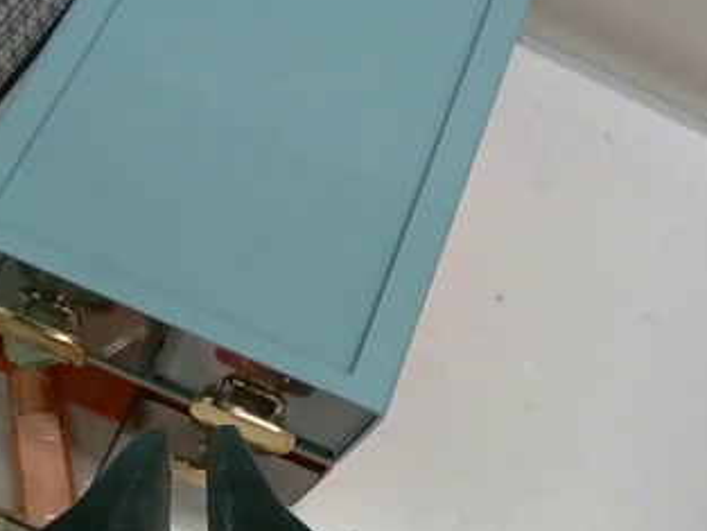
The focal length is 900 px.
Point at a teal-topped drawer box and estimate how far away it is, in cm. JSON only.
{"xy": [208, 199], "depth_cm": 31.3}
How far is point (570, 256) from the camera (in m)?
0.493
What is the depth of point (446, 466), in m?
0.439
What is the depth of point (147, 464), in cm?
12.8
